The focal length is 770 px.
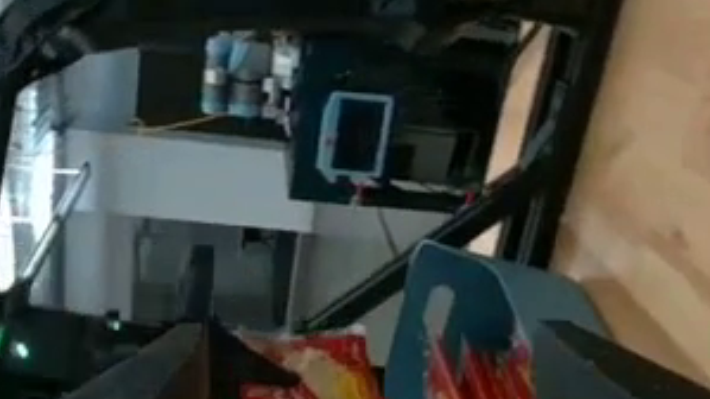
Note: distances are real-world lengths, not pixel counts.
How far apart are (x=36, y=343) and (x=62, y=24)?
21.6cm

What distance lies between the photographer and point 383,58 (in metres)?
2.68

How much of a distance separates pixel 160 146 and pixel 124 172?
11.74 inches

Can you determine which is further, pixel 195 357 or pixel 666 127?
pixel 666 127

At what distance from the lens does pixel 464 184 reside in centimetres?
290.2

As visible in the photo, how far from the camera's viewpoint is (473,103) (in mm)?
2848

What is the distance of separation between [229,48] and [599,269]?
2325 mm

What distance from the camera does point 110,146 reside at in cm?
494.7

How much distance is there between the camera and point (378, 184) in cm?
276.9

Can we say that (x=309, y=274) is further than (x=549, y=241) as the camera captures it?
Yes

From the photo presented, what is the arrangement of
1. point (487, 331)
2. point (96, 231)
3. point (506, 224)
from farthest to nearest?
1. point (96, 231)
2. point (506, 224)
3. point (487, 331)

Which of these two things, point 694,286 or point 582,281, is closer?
point 694,286

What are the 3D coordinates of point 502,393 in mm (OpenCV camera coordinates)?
(102, 136, 546)

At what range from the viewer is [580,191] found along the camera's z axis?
0.62m

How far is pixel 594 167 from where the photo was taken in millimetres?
593

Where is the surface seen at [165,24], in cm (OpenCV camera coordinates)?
(-13.4, -12.2, 53.4)

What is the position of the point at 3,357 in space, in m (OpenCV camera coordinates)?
(-0.237, 0.106, 0.496)

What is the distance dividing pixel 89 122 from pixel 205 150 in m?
0.77

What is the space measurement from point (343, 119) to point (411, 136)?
30.1 cm

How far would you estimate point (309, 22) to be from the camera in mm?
559

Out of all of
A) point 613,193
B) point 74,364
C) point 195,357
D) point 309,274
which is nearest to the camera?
point 195,357

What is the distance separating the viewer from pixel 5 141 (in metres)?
0.53

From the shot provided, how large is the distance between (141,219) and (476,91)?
3.01m
